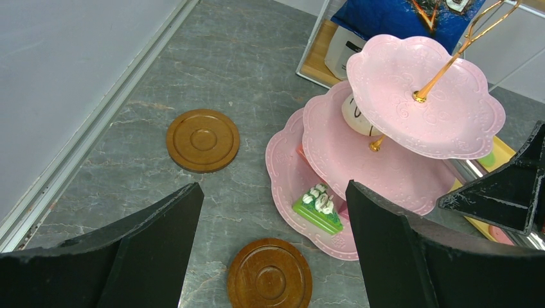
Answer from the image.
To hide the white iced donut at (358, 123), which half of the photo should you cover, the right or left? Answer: right
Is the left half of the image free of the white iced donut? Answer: yes
